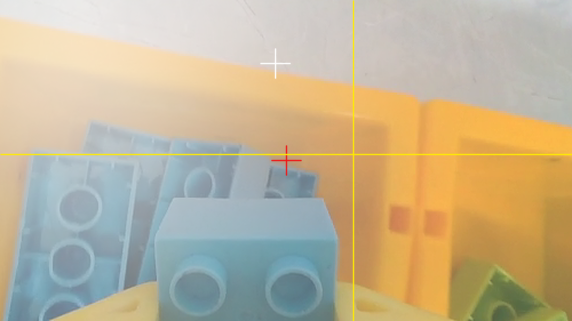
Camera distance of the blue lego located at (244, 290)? Looking through the camera, the blue lego located at (244, 290) is about 0.08 m away.
